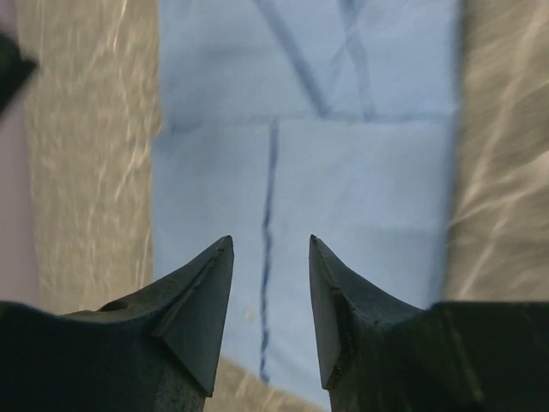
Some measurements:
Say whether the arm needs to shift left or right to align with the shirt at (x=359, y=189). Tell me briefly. Hmm, right.
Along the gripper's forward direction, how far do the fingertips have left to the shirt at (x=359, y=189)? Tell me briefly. Still 7.1 cm.
